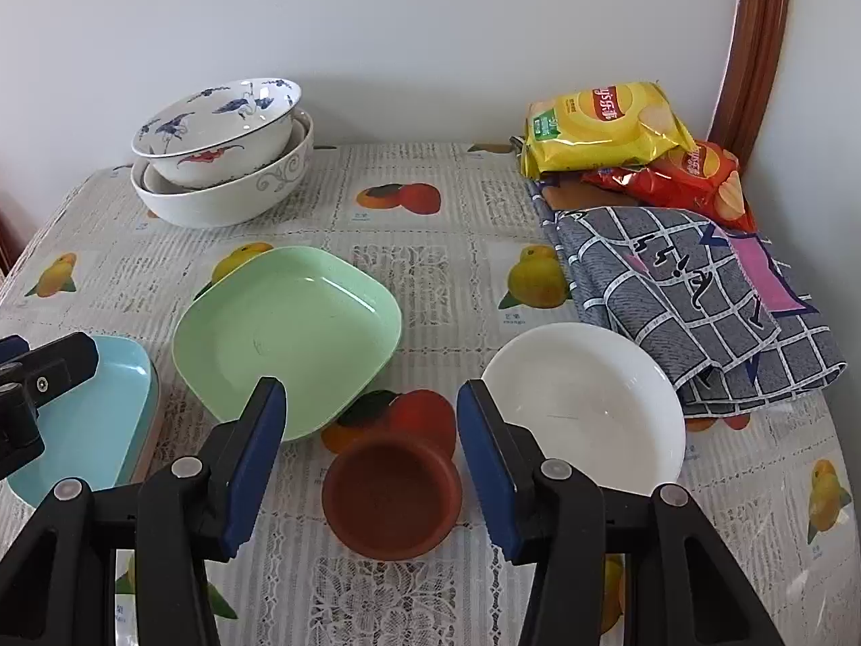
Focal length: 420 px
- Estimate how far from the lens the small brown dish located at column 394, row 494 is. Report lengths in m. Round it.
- About 0.21 m from the camera.
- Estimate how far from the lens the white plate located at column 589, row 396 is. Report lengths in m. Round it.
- About 0.23 m from the camera.
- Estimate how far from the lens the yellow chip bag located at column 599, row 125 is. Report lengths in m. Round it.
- About 0.35 m from the camera.
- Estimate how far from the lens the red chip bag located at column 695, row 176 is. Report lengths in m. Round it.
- About 0.32 m from the camera.
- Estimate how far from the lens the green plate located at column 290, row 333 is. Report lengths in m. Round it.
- About 0.31 m from the camera.
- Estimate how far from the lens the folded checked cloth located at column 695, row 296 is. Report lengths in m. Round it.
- About 0.26 m from the camera.
